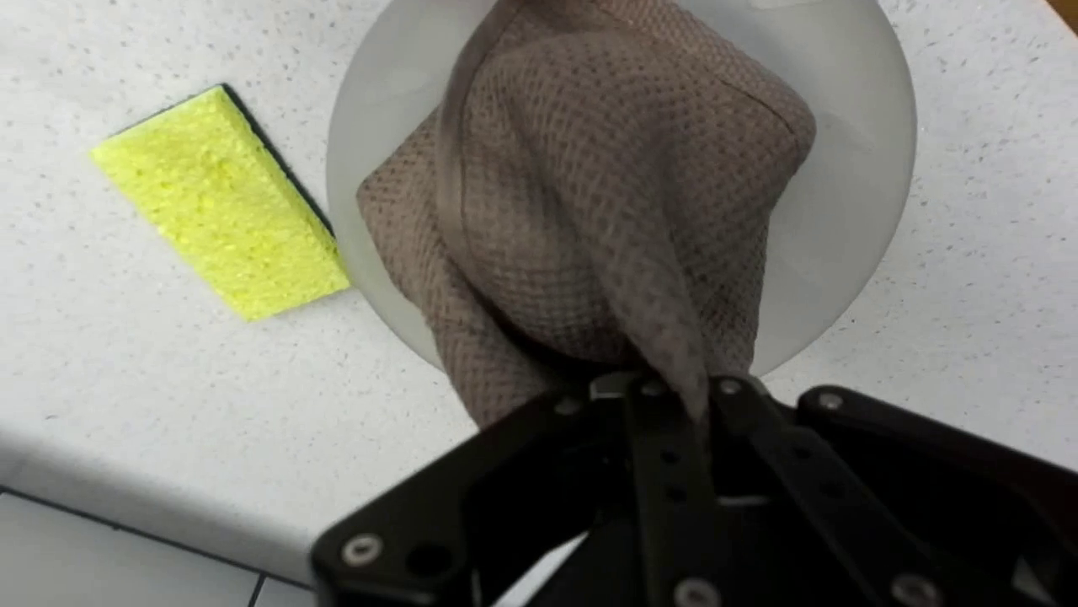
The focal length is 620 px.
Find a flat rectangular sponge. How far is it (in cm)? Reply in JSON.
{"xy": [224, 206], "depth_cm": 29.7}
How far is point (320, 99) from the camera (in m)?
0.282
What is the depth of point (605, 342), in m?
0.153
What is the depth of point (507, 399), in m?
0.142
